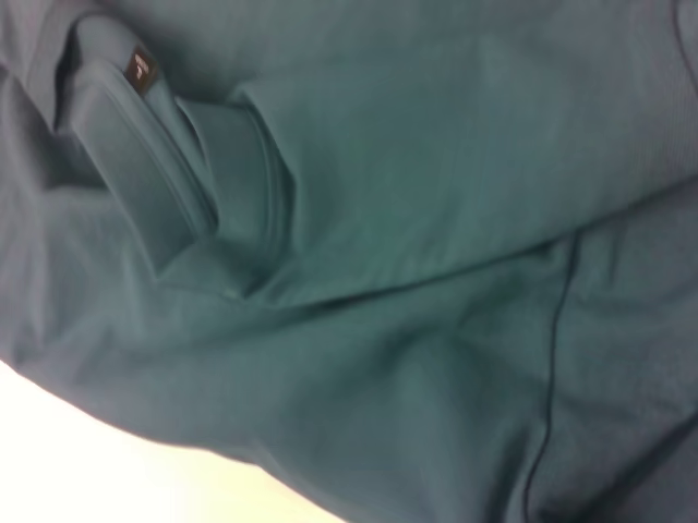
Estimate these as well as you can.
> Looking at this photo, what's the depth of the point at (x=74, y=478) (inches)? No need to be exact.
12 in
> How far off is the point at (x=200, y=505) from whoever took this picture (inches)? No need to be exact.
10 in
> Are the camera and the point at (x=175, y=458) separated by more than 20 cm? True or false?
true
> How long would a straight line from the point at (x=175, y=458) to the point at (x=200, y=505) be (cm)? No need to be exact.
2 cm
